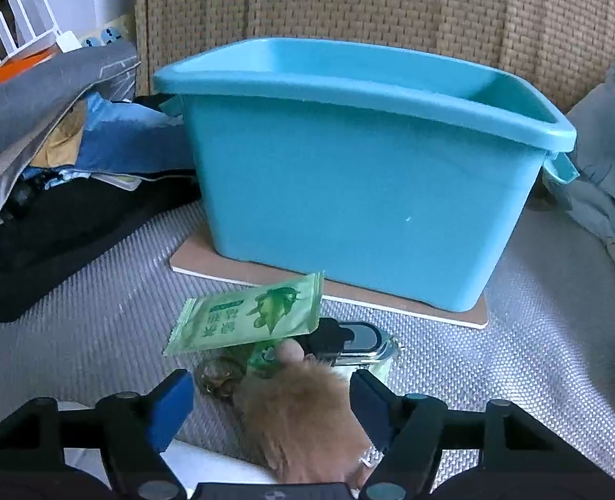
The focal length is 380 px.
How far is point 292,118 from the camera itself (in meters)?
0.21

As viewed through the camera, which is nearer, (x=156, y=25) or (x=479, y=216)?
(x=479, y=216)

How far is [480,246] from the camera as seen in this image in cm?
22.5

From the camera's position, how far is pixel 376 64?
31.6 cm

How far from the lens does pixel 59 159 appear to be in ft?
1.03

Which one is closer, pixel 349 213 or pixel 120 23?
pixel 349 213

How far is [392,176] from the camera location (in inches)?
8.40

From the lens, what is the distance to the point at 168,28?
1.583 ft

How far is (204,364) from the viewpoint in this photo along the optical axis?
220 mm

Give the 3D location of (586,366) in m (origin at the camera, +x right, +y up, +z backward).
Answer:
(0.213, -0.079, -0.224)

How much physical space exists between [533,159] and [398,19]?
34.1 centimetres

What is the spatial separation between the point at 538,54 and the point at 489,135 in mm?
350

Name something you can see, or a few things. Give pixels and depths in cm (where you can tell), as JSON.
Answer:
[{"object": "brown furry toy", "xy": [301, 419], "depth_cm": 15.1}, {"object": "thin pale board", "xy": [473, 315], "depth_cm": 26.4}, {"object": "silvery woven mat", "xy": [38, 336], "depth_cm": 22.8}, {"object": "small ring-like trinket", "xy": [219, 377]}, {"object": "green sachet", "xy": [250, 318], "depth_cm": 22.7}]

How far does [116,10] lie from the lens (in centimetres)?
55.0

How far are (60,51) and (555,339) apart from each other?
2.295ft

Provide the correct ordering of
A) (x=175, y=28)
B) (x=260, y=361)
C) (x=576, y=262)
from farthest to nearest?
1. (x=175, y=28)
2. (x=576, y=262)
3. (x=260, y=361)

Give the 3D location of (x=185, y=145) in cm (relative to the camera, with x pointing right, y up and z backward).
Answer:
(-13.0, 11.7, -39.6)

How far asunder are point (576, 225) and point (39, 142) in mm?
569
